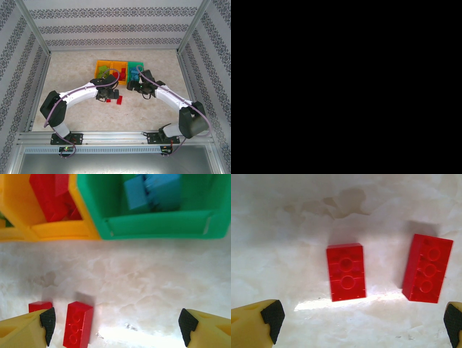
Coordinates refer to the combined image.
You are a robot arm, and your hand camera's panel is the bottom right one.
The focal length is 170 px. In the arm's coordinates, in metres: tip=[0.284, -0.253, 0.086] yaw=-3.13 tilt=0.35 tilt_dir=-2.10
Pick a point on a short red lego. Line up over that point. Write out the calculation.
Short red lego: pixel (345, 271)
Where the gripper would land: (351, 278)
Offset right in the image ≈ -0.005 m
Offset up in the image ≈ 0.007 m
Image right, in the arm's axes = (cos(yaw), sin(yaw)) = (cos(-3.13), sin(-3.13)) = (-1.000, -0.012)
Image up, in the arm's axes = (-sin(yaw), cos(yaw)) = (0.012, -1.000)
Move = offset right · image right + offset up · image up = -0.005 · (-1.000, -0.012) + 0.007 · (0.012, -1.000) = (0.005, -0.007) m
New position = tip + move = (0.284, -0.253) + (0.005, -0.007) = (0.289, -0.260) m
Length of the move = √(0.005² + (-0.007)²) = 0.009 m
Already lined up (within 0.02 m)? 0.009 < 0.02, so yes
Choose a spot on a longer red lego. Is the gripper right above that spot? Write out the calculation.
Longer red lego: pixel (427, 268)
Where the gripper would land: (351, 278)
Offset right in the image ≈ 0.072 m
Offset up in the image ≈ 0.007 m
Image right, in the arm's axes = (cos(yaw), sin(yaw)) = (cos(-3.13), sin(-3.13)) = (-1.000, -0.012)
Image up, in the arm's axes = (-sin(yaw), cos(yaw)) = (0.012, -1.000)
Move = offset right · image right + offset up · image up = 0.072 · (-1.000, -0.012) + 0.007 · (0.012, -1.000) = (-0.072, -0.008) m
New position = tip + move = (0.284, -0.253) + (-0.072, -0.008) = (0.212, -0.261) m
Length of the move = √((-0.072)² + (-0.008)²) = 0.072 m
Lined up (within 0.02 m)? 0.072 ≥ 0.02, so no
